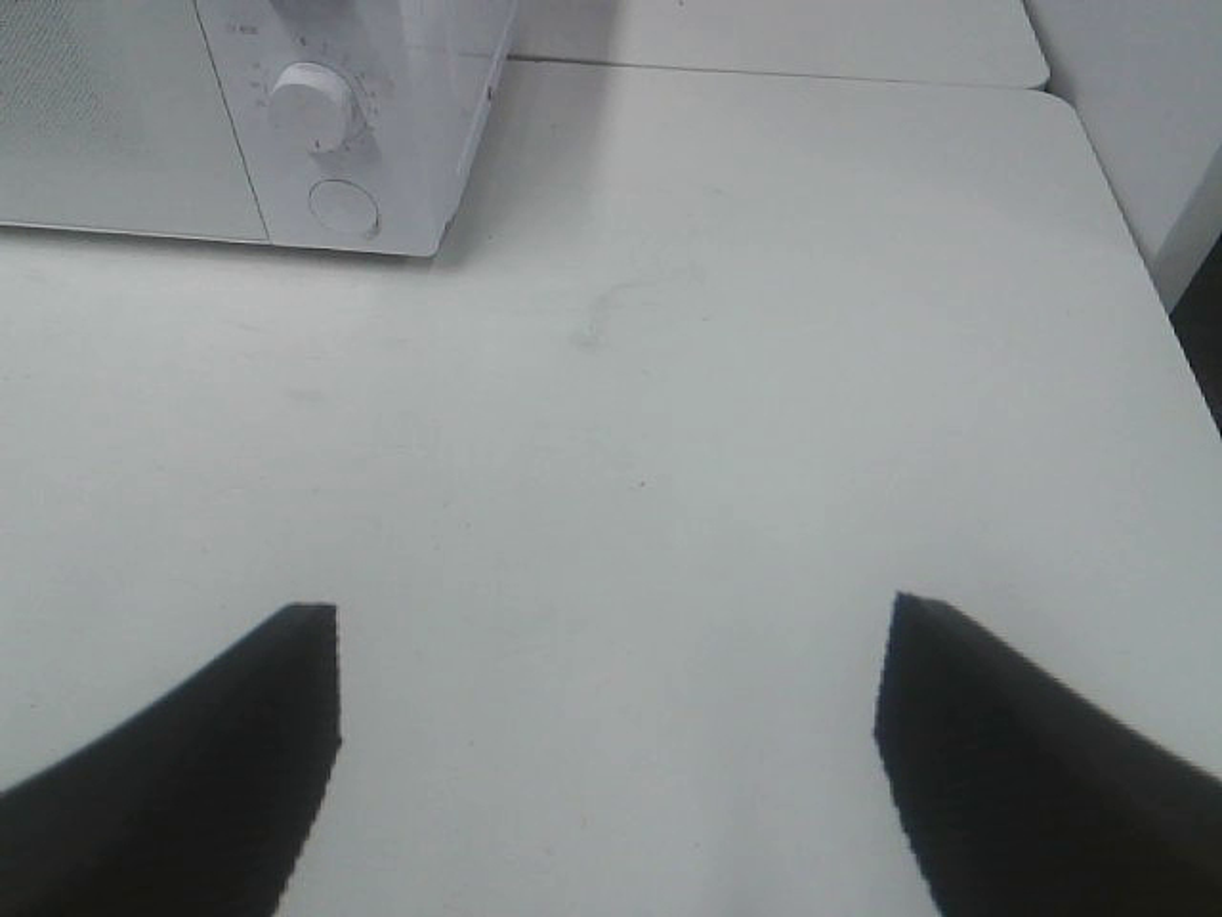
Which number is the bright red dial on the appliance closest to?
The dial on the appliance is white, not red, and I can't make out the numbers around it clearly.

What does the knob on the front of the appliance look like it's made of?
Probably white plastic

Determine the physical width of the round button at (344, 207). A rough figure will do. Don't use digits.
Four centimetres.

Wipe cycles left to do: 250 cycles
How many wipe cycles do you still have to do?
I have 250 wipe cycles left to do.

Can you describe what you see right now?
I see a mostly empty, pale, flat surface with part of a white microwave-like appliance at the top left and two dark gripper fingers at the bottom corners.

